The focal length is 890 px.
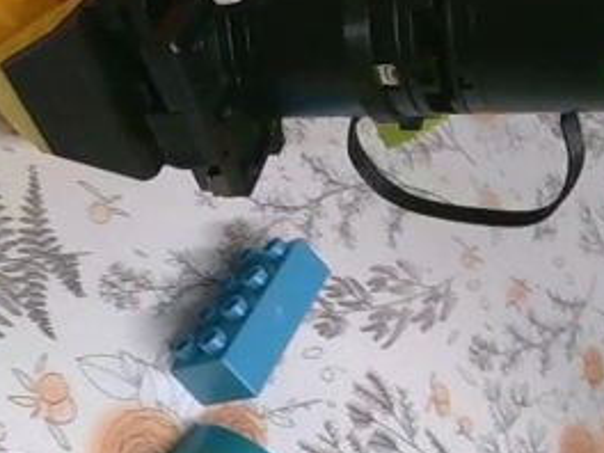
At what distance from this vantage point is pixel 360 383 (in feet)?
1.27

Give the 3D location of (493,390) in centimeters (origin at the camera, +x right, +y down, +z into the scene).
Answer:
(8.9, 7.8, 44.5)

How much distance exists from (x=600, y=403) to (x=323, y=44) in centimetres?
34.1

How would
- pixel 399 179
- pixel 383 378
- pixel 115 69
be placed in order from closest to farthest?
1. pixel 115 69
2. pixel 383 378
3. pixel 399 179

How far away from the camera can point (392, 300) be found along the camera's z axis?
1.354ft

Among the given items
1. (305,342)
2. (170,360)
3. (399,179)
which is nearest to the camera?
(170,360)

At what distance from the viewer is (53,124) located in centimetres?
27.1

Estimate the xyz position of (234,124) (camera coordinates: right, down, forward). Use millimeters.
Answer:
(-19, -28, 246)

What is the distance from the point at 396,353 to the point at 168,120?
0.668ft

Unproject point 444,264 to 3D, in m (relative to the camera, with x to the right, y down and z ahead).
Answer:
(0.067, 0.018, 0.445)

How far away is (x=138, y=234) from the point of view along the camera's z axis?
0.33m

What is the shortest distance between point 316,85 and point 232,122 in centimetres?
2.5

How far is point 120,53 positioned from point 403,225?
0.704 feet

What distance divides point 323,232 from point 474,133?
137mm

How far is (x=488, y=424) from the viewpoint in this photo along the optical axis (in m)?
0.44

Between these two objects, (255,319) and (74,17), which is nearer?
(74,17)

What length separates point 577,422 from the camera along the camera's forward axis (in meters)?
0.48

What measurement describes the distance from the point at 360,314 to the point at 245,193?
0.15 metres

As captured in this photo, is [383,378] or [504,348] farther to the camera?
[504,348]

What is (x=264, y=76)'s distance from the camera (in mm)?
243

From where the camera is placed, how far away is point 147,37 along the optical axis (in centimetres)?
22.1

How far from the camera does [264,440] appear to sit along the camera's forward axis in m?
0.34

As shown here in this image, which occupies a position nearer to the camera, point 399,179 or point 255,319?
point 255,319
